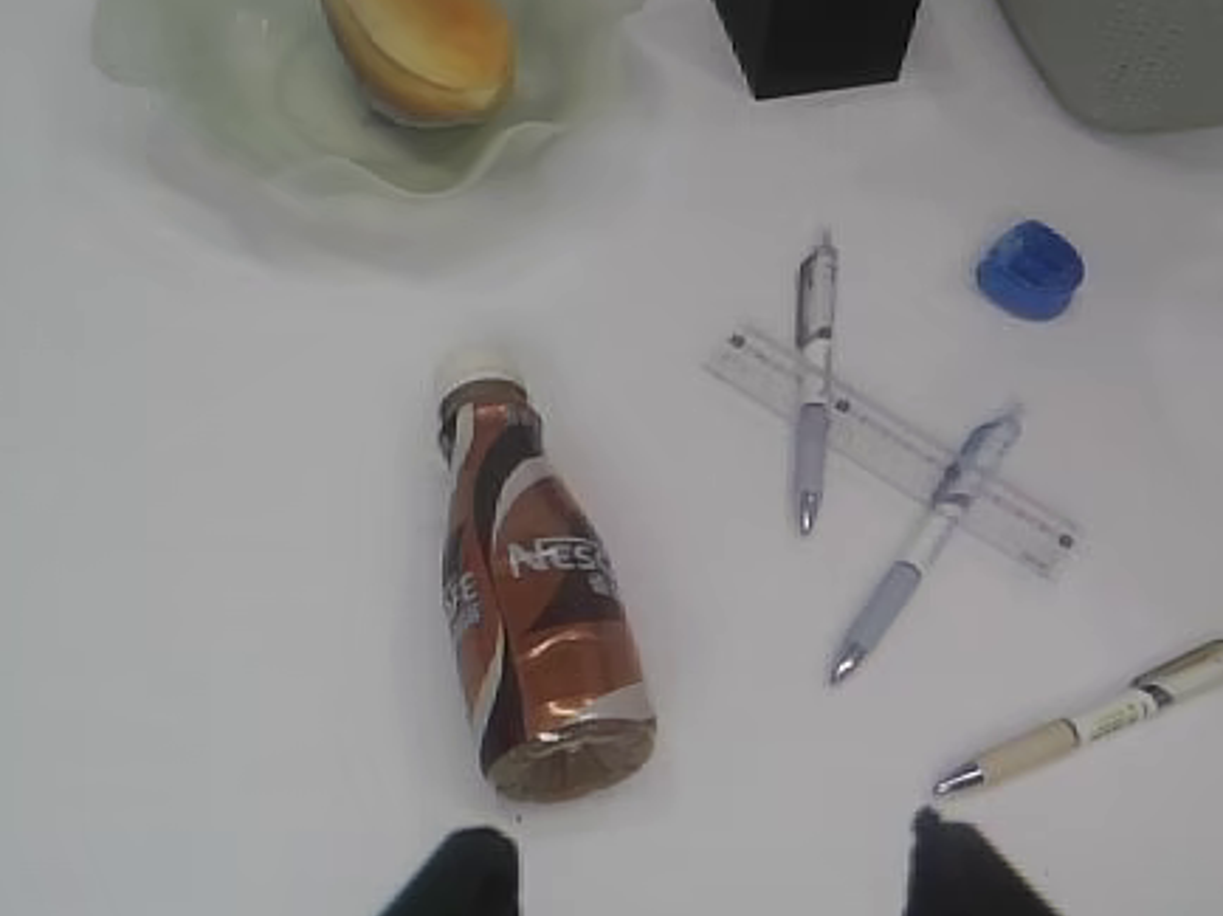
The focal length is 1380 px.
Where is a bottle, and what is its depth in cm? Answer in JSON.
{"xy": [548, 655], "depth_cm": 42.6}
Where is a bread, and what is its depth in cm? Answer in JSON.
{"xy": [421, 29], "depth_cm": 54.7}
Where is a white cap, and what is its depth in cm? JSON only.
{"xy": [466, 364], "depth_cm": 49.9}
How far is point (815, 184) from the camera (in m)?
0.611
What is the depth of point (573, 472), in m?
0.526
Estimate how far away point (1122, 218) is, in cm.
62.2
